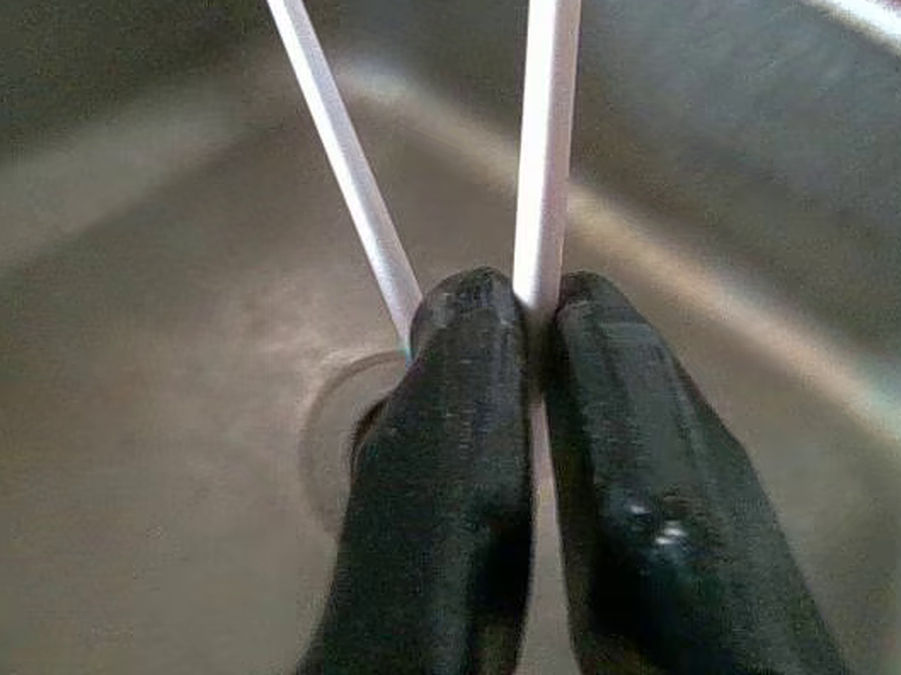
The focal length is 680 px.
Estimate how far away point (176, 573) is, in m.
0.215
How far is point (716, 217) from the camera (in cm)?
28.2
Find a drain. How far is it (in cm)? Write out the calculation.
Pixel: (341, 411)
Edges: (310, 504), (371, 356)
Size in pixels = √((371 - 310)² + (504 - 356)²) = 160 px
Real size ≈ 6.1 cm
Distance = focal length · real size / size in pixels = 680 · 6.1 / 160 = 25.9 cm
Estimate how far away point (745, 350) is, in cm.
29.8
